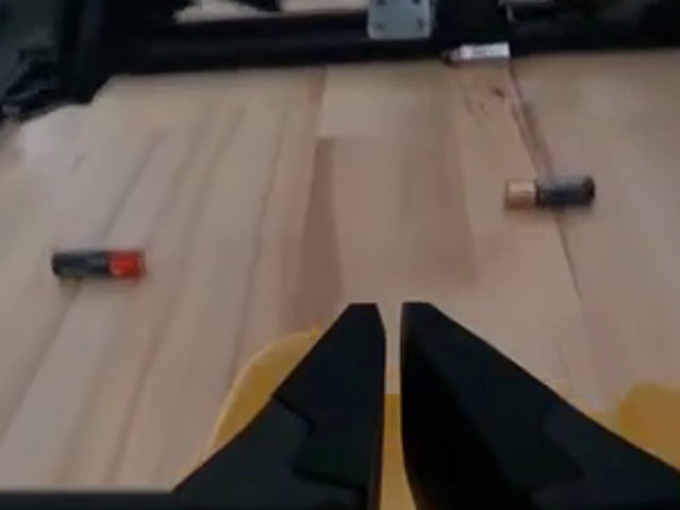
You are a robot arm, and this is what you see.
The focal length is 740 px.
the spot at <44, 281> range from camera:
40 cm
farther from viewpoint the spot at <242, 105> vs the spot at <214, 242>:
the spot at <242, 105>
farther item, the spot at <508, 365> vs the spot at <53, 224>:
the spot at <53, 224>
estimated depth of the spot at <578, 121>:
49 cm
